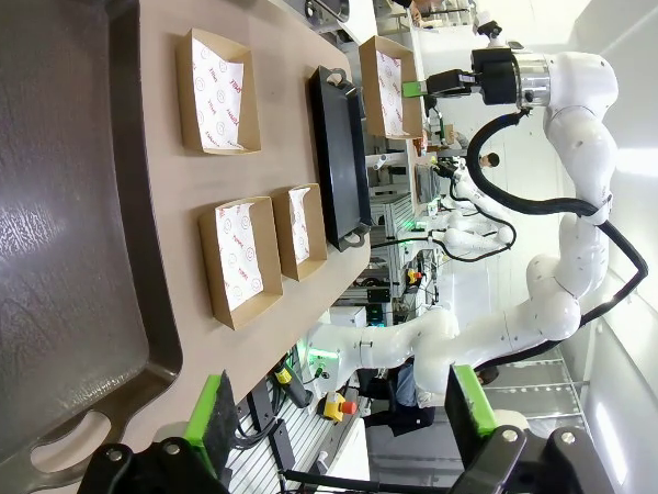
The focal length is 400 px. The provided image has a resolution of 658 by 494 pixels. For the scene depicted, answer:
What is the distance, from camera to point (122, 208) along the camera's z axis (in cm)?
32.5

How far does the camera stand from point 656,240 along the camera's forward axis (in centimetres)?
237.6

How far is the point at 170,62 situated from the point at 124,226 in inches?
7.62

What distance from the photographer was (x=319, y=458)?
40.65 inches

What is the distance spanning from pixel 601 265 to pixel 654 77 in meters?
2.871

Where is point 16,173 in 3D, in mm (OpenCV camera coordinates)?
(-227, -53, 222)

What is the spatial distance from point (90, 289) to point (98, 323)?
3.0 cm

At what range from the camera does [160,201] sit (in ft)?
1.237

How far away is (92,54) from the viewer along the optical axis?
0.279 metres

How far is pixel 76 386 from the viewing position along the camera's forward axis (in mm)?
260

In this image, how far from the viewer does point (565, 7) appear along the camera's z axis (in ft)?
10.452

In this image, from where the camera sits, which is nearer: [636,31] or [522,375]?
[636,31]

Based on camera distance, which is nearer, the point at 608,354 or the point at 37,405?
the point at 37,405

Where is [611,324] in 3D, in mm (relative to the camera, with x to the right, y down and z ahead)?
(2781, 760, 3166)

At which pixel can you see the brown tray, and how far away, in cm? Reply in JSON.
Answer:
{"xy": [74, 199], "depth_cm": 27.4}

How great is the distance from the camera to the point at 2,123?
206 mm

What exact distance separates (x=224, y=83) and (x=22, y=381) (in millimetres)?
416

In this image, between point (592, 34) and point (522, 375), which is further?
point (522, 375)
